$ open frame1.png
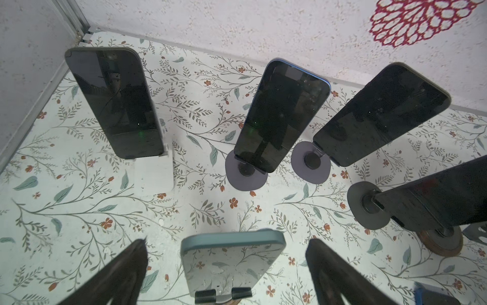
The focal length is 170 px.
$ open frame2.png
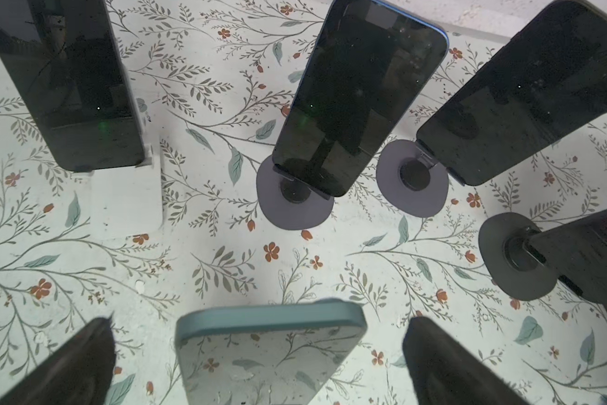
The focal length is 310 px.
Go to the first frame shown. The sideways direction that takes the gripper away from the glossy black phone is right.
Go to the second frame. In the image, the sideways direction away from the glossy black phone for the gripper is right.
